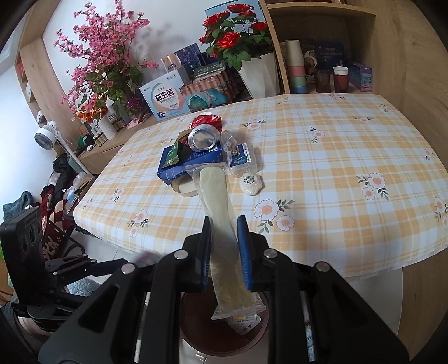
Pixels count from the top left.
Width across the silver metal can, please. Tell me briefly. About 6.5 cm across.
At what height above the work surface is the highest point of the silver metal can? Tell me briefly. It reaches 9.6 cm.
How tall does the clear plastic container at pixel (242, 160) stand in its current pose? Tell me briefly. It's 2.8 cm tall.
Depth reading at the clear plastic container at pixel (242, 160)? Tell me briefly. About 32.6 cm.
